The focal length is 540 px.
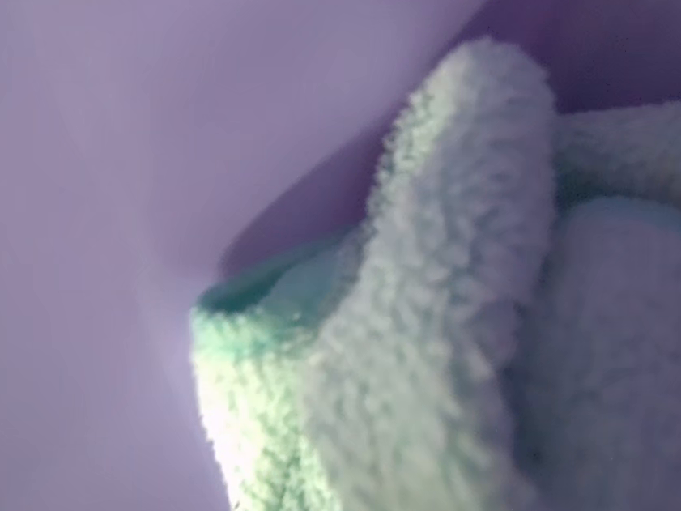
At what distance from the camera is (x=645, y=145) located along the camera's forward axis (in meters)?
0.080

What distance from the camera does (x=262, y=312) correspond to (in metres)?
0.093

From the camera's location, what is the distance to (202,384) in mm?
101

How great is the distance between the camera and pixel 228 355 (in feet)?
0.313

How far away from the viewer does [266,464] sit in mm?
95

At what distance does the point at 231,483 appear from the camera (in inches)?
3.97

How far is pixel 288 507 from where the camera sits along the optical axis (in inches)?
3.69
